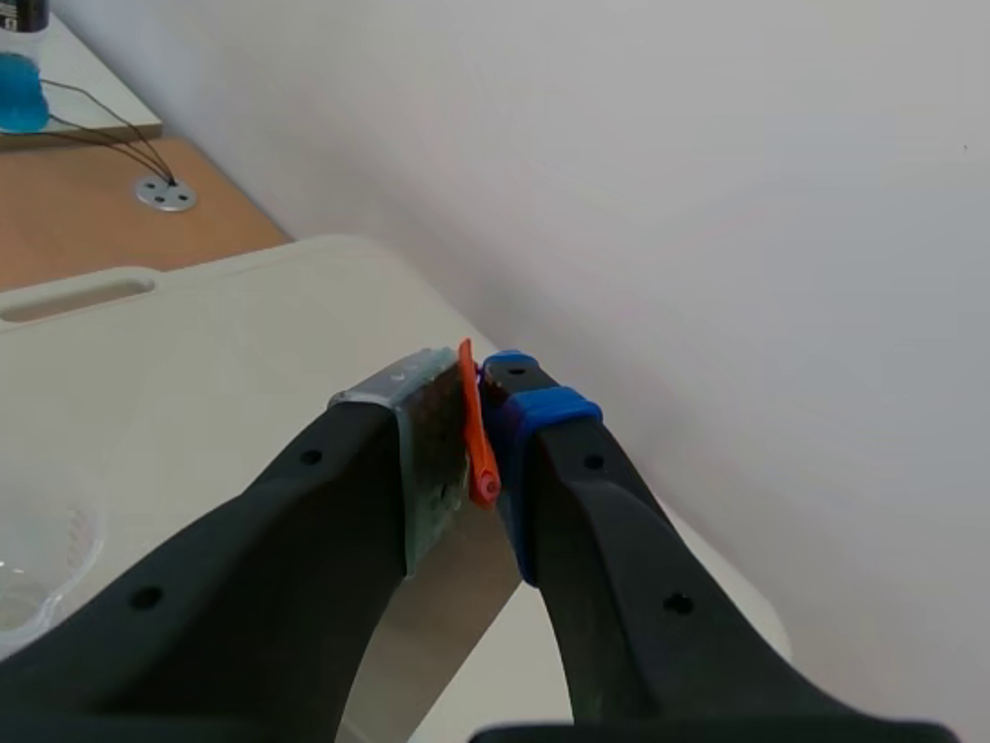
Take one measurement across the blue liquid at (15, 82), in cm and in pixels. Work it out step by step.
True size ≈ 9.2 cm
Opposite edges: (15, 55), (15, 131)
Apparent size = 131 − 55 = 76 px
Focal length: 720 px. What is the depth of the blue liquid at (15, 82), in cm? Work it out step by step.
Distance from the camera = focal length × true size / apparent size = 720 × 9.2 / 76 = 87.2 cm
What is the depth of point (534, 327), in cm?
80.0
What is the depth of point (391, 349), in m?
0.593
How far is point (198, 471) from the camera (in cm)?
44.4
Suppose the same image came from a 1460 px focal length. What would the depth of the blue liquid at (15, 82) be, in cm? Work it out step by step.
Distance from the camera = focal length × true size / apparent size = 1460 × 9.2 / 76 = 176.7 cm
